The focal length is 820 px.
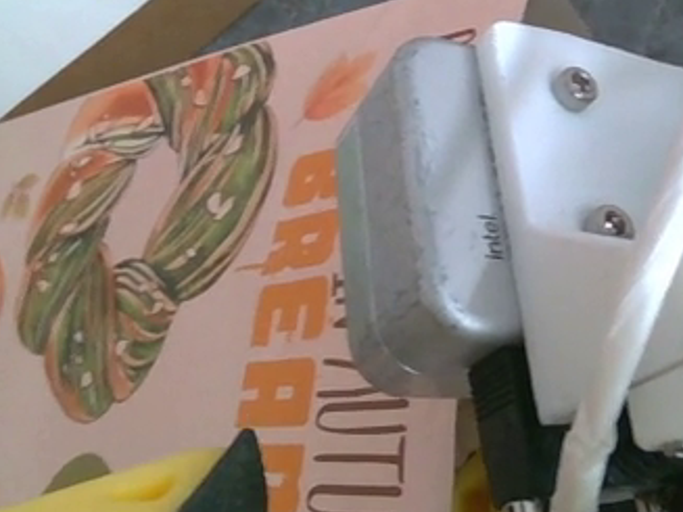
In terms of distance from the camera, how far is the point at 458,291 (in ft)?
0.284

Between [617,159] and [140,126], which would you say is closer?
[617,159]

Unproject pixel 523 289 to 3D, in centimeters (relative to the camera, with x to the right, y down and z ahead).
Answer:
(1.9, 0.4, 8.6)

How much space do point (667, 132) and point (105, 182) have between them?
0.633 ft

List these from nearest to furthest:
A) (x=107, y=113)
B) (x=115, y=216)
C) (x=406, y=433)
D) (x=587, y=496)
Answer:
(x=587, y=496) → (x=406, y=433) → (x=115, y=216) → (x=107, y=113)

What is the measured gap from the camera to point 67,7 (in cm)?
42.6

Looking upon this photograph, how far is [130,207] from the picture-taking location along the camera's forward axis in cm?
24.5

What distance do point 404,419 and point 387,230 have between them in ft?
0.250

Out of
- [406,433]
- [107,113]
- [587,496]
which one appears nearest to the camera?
[587,496]

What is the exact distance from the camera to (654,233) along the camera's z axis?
7.5 centimetres

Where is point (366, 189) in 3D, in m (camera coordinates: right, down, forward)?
(0.003, -0.008, 0.103)

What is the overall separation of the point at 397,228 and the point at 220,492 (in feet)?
0.108

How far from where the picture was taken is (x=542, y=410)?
8.1cm

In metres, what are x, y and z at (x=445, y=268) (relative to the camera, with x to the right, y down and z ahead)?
(0.011, 0.001, 0.088)

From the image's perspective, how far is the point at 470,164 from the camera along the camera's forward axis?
94mm

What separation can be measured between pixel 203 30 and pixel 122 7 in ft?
0.159

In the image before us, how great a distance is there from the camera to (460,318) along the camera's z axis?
8.6cm

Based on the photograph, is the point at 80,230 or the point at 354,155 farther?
the point at 80,230

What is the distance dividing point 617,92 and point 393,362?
44mm

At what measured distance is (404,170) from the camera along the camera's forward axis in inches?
3.74

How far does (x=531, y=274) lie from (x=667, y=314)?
0.016 m

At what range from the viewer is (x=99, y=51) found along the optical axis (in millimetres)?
407

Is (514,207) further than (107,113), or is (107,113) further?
(107,113)
